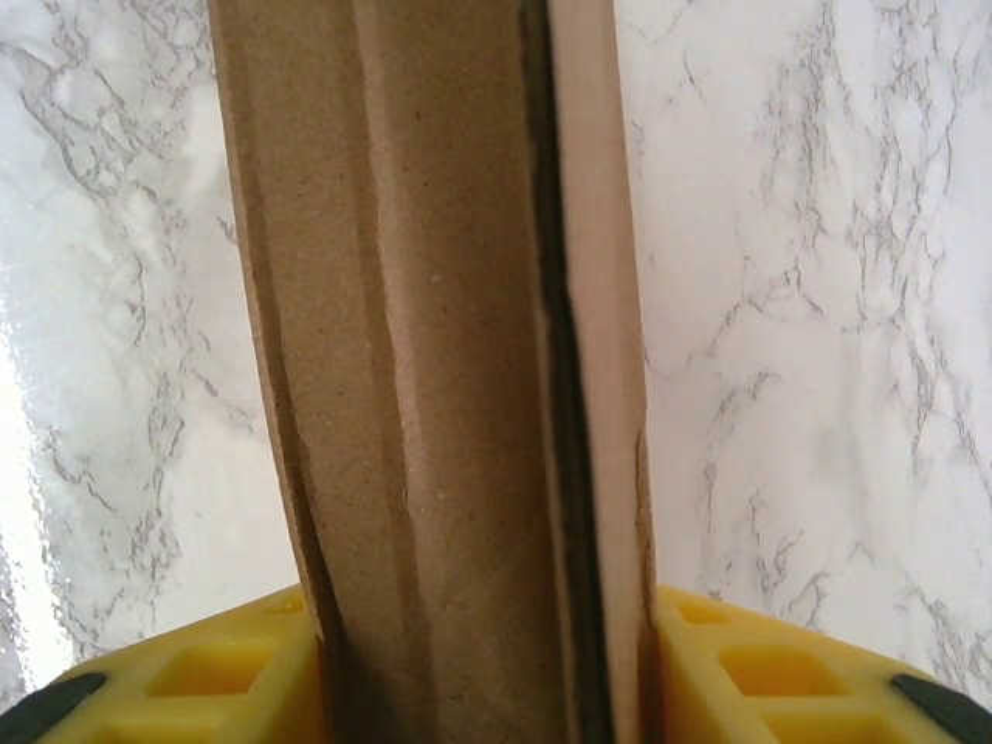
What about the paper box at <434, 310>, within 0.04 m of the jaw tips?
No
